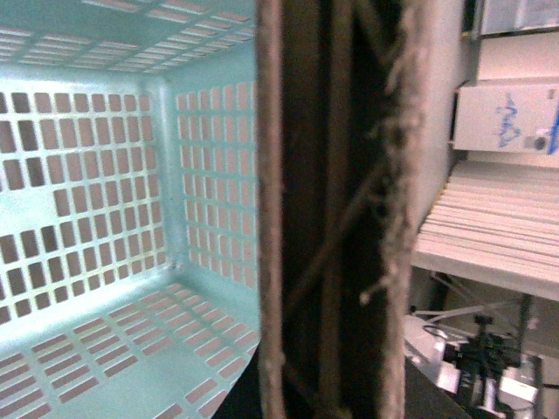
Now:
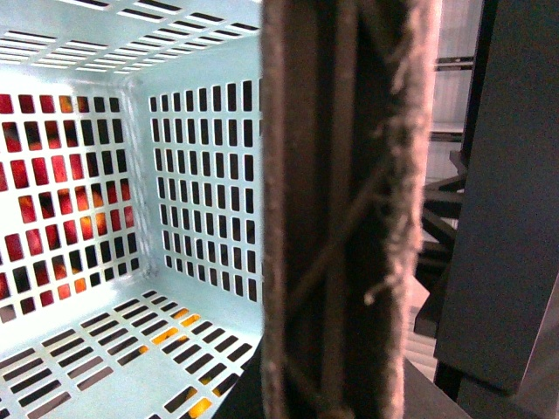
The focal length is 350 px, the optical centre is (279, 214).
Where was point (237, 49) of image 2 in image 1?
out of view
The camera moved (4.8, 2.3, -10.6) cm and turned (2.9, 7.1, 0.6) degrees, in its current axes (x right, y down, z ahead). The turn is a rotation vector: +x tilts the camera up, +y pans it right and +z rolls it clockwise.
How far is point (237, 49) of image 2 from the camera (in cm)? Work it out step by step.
In image 1: out of view, so can't triangulate
Depth by eye ≈ 25.2 cm
